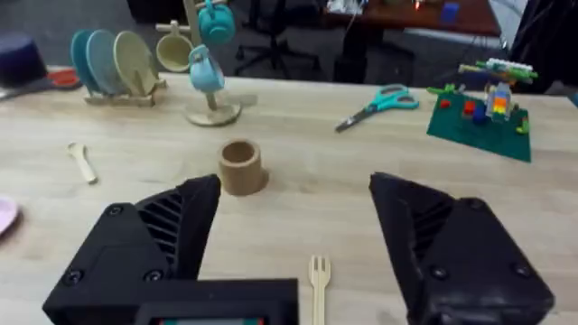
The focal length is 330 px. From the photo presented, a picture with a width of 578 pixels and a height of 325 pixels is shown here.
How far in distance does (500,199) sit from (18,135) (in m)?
0.762

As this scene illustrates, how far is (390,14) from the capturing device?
4.293 feet

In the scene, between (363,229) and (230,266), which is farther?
(363,229)

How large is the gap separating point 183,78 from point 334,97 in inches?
12.58

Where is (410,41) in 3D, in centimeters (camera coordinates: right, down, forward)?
(102.4, -102.0, 288.1)

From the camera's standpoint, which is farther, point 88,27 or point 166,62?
point 88,27

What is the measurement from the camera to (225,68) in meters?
2.511

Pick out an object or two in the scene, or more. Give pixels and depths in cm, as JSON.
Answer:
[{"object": "wooden spoon", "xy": [81, 161], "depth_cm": 50.7}, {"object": "wooden fork", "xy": [318, 275], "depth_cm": 37.6}, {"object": "tan wooden cup", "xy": [240, 168], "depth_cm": 42.7}]

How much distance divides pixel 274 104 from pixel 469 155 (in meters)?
0.350

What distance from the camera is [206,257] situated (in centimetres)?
39.3

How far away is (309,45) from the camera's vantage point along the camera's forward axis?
2856mm

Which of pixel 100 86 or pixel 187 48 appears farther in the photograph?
pixel 100 86

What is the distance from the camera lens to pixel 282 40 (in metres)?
2.894

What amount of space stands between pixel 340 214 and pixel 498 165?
0.276m

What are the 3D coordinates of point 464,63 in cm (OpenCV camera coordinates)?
(134.5, -73.9, 258.9)

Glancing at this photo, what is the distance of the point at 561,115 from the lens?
2.040ft

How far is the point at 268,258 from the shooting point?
0.393 meters

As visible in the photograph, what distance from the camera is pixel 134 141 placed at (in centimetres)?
54.6
